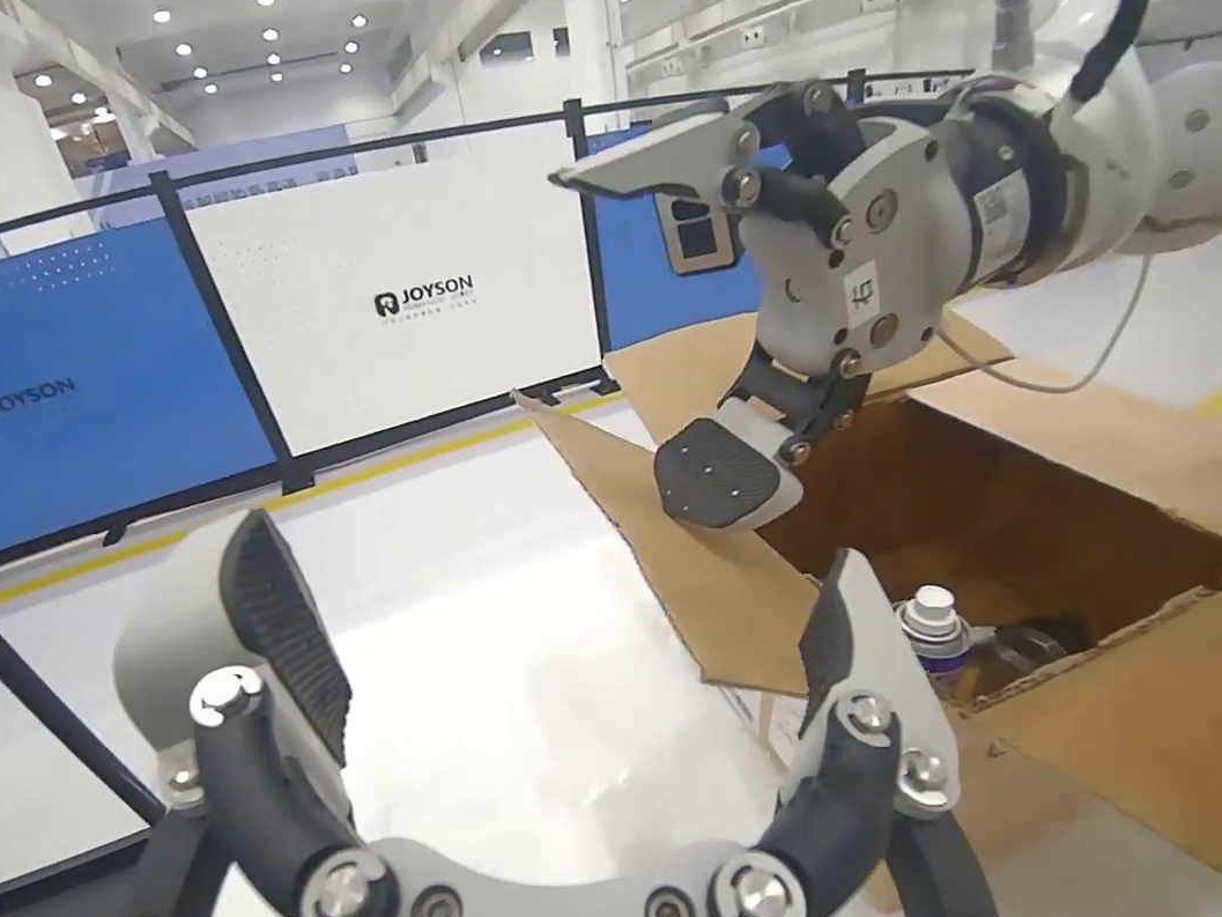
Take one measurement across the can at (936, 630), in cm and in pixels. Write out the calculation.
True size ≈ 4.8 cm
Edge pixels: (917, 591), (958, 673)
Size in the image = √((958 − 917)² + (673 − 591)²) = 92 px
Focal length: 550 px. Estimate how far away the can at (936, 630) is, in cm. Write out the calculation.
Depth = focal length × true size / size in the image = 550 × 4.8 / 92 = 28.7 cm
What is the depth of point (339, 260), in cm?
205.9
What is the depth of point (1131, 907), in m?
0.243
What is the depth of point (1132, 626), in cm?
19.7
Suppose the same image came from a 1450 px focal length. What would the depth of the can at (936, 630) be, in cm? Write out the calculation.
Depth = focal length × true size / size in the image = 1450 × 4.8 / 92 = 75.7 cm
